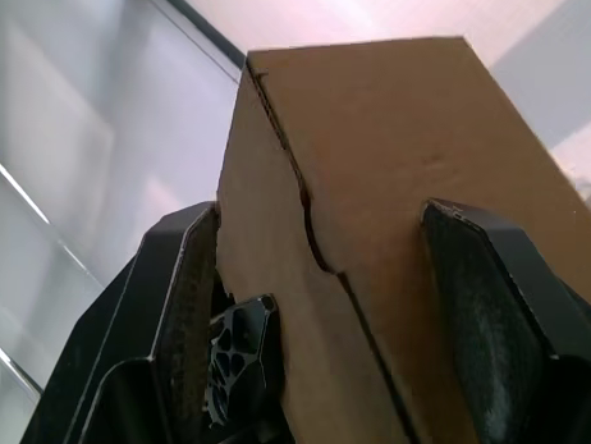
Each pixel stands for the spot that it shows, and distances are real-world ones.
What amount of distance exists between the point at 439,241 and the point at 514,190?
35 millimetres

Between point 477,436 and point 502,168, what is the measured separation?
0.064m

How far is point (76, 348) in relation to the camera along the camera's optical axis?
64 mm

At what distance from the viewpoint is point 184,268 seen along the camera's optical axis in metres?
0.076

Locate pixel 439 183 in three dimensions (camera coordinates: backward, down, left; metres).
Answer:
(-0.111, -0.009, -0.032)

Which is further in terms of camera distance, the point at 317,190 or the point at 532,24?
the point at 532,24

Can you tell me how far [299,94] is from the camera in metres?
0.114

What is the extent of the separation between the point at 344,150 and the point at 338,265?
26 mm

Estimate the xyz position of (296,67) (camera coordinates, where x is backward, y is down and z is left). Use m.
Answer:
(-0.118, -0.037, 0.000)

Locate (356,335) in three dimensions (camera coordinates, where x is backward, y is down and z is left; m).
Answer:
(-0.094, 0.021, -0.011)

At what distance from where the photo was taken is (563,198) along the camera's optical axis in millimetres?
118

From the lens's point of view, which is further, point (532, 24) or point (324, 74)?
point (532, 24)

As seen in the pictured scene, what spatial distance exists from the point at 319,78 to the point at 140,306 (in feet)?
0.239

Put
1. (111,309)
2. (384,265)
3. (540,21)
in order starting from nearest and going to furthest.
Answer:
1. (111,309)
2. (384,265)
3. (540,21)

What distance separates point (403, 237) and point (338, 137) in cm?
2.6

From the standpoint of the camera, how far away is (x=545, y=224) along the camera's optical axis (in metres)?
0.113

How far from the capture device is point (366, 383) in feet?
0.306

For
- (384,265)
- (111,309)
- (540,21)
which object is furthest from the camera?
(540,21)

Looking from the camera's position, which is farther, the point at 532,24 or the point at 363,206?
the point at 532,24

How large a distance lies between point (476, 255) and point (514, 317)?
1.3 cm

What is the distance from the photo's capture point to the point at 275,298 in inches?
5.10

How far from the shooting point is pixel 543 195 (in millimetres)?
117

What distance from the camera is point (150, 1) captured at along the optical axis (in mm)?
946
